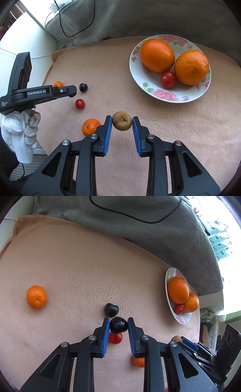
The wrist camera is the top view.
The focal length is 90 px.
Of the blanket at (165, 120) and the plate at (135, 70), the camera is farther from the plate.
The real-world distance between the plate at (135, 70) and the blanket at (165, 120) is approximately 11 centimetres.
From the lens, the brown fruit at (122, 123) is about 11 centimetres away.
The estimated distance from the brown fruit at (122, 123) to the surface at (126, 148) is 7 centimetres.
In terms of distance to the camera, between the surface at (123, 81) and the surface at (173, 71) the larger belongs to the surface at (123, 81).
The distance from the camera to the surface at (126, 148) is 15 centimetres.
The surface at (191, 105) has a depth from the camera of 14 centimetres.
